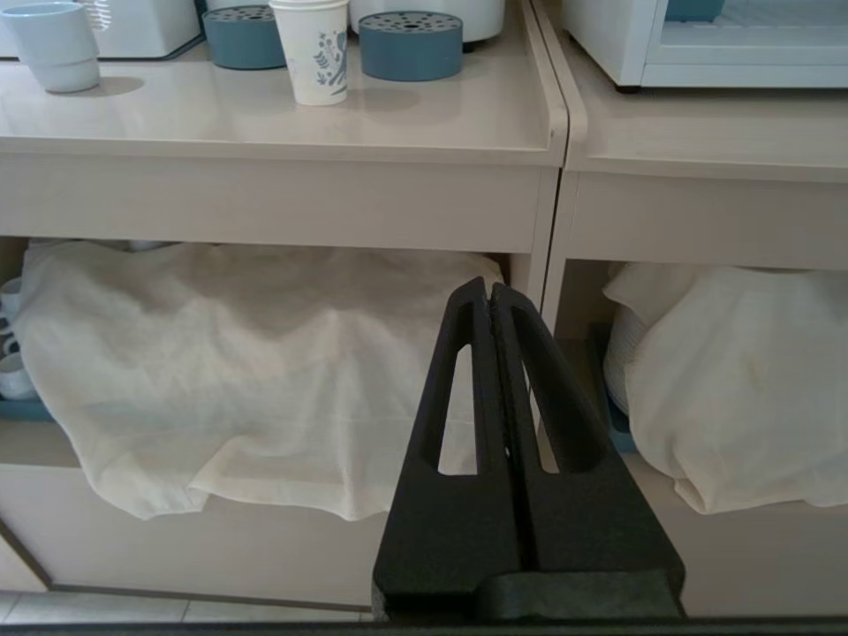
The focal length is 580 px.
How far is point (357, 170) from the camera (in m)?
0.503
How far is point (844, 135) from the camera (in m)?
0.518
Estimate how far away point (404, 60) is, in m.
0.622
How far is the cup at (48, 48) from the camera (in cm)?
55.8
